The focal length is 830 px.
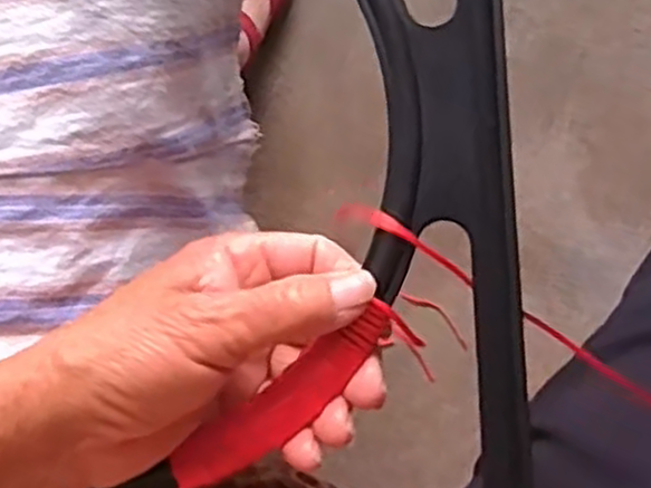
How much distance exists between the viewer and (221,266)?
0.311 meters

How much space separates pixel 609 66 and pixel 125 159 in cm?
65.0

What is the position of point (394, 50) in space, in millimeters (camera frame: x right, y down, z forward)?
(26, -73, 304)

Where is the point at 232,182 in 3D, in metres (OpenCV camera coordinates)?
(-0.047, -0.032, 0.416)

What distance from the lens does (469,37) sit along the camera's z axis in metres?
0.299

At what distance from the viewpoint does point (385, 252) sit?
304 millimetres

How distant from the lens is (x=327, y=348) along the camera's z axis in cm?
30.6

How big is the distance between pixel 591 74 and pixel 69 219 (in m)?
0.664

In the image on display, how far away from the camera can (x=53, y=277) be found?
330mm

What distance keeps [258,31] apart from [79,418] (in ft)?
1.844

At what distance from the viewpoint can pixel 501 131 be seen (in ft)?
0.977

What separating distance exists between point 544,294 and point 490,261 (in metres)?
0.567

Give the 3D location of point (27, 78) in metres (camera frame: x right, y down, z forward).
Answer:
(-0.119, -0.067, 0.321)

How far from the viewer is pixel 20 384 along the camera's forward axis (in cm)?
27.8

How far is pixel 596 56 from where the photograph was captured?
0.853 meters

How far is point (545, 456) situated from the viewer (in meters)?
0.459
